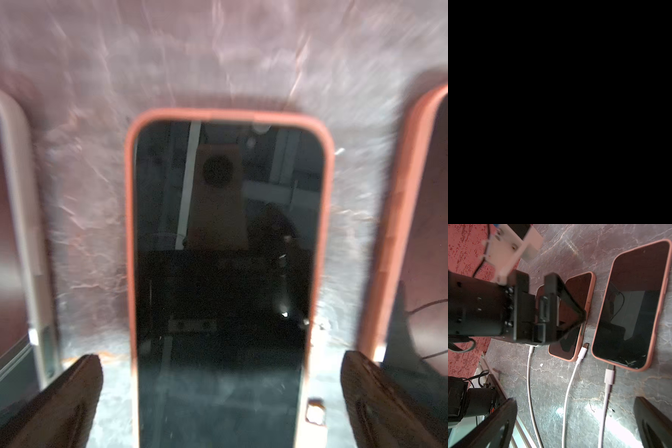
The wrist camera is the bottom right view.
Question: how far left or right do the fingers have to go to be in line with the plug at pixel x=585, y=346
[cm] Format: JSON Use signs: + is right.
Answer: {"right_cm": 1.7}

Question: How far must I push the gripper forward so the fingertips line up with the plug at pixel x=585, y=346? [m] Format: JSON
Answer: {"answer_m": 0.108}

